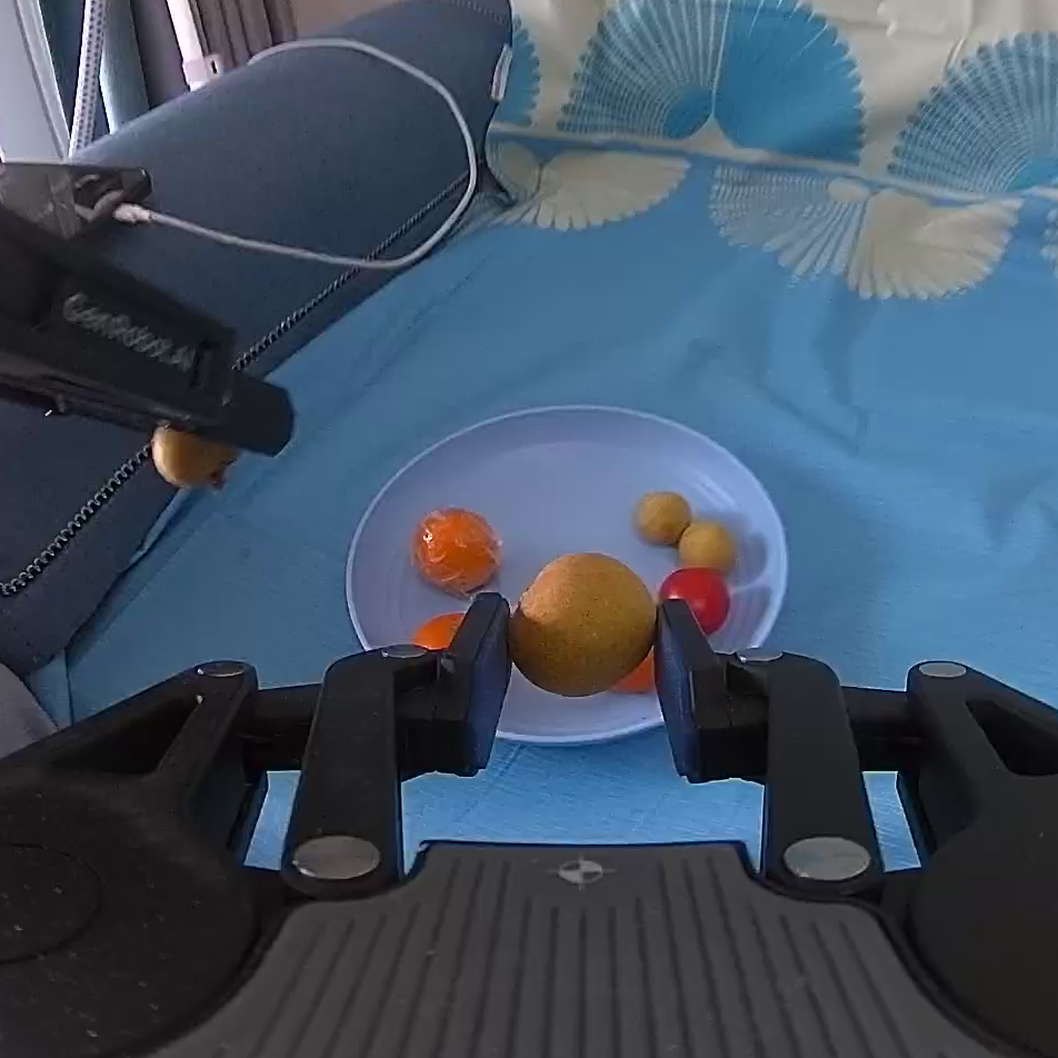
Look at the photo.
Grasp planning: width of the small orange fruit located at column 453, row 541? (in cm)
About 4.0 cm.
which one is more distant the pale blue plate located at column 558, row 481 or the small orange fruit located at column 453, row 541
Looks like the pale blue plate.
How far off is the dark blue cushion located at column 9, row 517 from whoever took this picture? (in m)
I'd say 0.329 m.
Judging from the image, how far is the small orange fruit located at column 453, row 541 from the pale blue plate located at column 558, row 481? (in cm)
That's roughly 7.7 cm.
